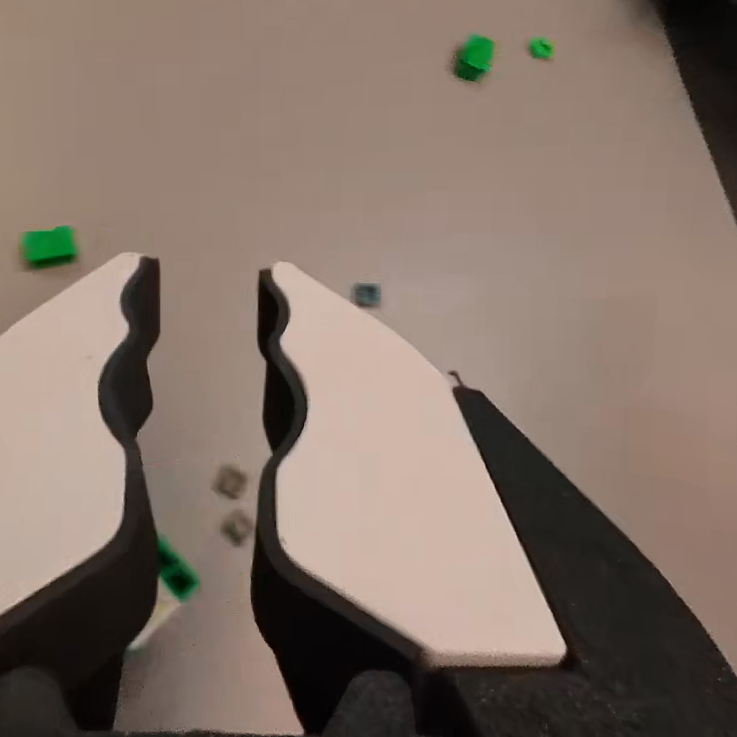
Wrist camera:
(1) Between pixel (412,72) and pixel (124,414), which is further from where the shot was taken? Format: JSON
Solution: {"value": "pixel (412,72)"}
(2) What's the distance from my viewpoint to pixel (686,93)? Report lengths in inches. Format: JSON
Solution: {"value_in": 12.6}
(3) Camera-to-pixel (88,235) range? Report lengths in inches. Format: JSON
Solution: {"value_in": 8.4}
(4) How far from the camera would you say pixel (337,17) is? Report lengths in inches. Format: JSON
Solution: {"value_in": 10.8}
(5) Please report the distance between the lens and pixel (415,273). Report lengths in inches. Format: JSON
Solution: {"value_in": 9.9}
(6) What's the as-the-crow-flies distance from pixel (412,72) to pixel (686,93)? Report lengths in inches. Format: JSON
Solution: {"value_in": 4.8}
